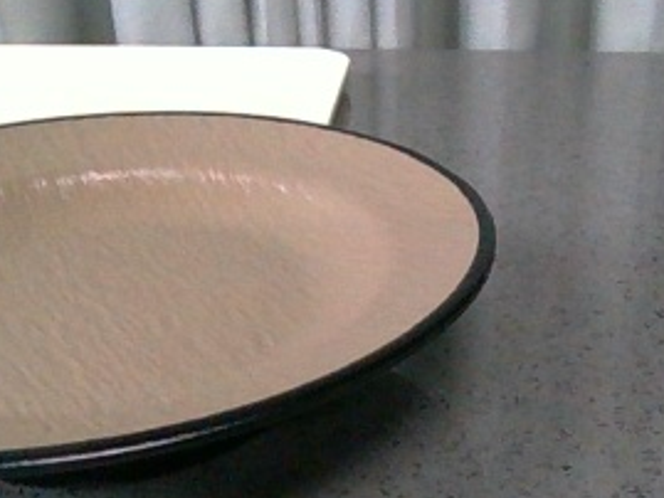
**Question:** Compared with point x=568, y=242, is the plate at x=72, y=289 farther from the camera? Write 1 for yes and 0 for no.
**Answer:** 0

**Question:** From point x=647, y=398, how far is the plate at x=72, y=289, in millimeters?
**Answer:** 181 mm

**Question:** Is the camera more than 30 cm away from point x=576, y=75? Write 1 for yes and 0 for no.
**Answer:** 1

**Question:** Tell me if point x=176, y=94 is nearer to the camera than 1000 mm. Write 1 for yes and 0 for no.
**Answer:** 1

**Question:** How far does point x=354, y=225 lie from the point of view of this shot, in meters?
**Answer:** 0.327 m

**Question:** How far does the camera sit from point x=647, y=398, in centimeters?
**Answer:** 28.0 cm

